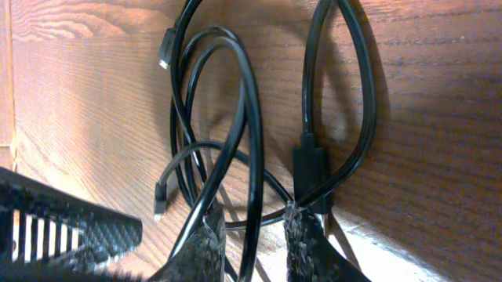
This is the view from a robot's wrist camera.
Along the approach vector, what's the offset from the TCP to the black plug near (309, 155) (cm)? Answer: 1.8 cm.
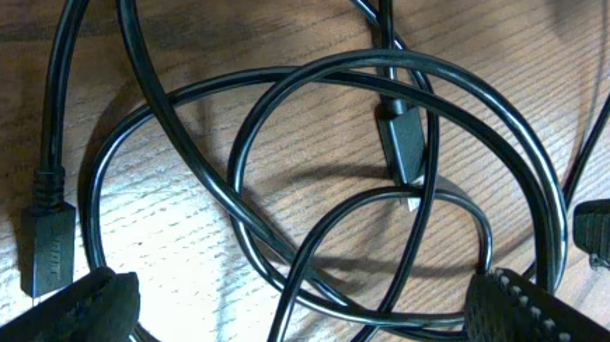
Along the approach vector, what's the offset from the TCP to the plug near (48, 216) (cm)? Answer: 1.7 cm.
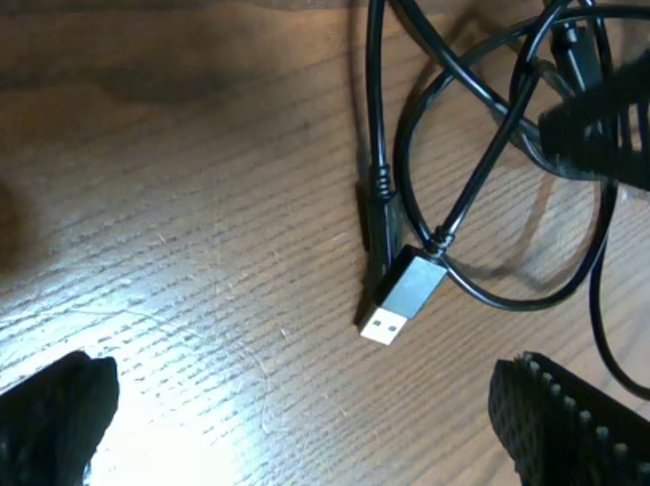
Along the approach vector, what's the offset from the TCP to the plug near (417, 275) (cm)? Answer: 6.7 cm.
